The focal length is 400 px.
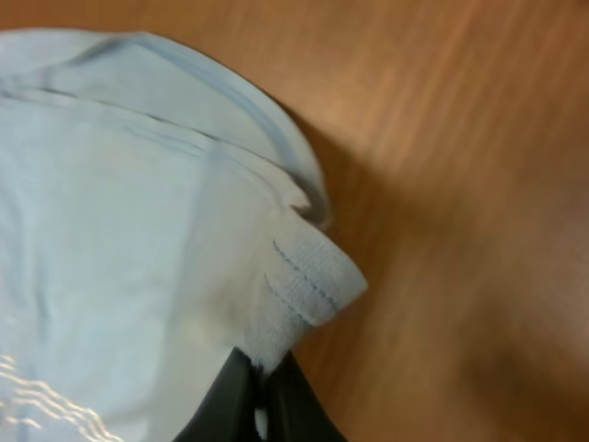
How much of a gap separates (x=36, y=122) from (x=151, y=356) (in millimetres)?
205

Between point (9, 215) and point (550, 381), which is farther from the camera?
point (9, 215)

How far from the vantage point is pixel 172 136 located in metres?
0.26

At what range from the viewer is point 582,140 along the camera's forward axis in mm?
203

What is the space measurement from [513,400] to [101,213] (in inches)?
11.58

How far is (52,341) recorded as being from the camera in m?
0.33

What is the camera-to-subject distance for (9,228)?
1.056ft

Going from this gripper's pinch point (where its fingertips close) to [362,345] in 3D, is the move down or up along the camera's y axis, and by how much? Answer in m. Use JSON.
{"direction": "down", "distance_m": 0.042}

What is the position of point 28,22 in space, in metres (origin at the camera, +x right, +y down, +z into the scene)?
(-0.203, -0.152, 0.285)

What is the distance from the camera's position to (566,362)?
0.22 metres

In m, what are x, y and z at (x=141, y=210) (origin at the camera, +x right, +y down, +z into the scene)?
(-0.111, -0.008, 0.280)

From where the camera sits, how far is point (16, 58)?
292 millimetres

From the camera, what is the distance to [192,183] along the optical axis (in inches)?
10.45

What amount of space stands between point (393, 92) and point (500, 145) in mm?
61

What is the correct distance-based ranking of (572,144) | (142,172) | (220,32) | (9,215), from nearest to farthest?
(572,144) → (220,32) → (142,172) → (9,215)

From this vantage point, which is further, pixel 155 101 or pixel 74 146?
pixel 74 146

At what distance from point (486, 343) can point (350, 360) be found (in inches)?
3.06

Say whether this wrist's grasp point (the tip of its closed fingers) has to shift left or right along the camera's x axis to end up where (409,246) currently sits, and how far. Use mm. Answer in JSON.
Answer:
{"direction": "right", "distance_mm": 73}

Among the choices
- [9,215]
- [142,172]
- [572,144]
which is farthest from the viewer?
[9,215]

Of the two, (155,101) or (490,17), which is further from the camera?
(155,101)

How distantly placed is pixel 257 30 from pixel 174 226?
139 millimetres

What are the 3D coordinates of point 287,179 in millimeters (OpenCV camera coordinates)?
(-5, -25, 245)

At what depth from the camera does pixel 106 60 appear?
0.27 metres

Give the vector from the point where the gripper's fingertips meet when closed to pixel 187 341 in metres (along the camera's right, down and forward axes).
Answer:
(-0.070, 0.054, 0.191)

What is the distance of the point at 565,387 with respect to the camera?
0.727 feet

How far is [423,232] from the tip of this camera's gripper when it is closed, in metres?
0.16

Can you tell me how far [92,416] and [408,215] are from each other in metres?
0.31
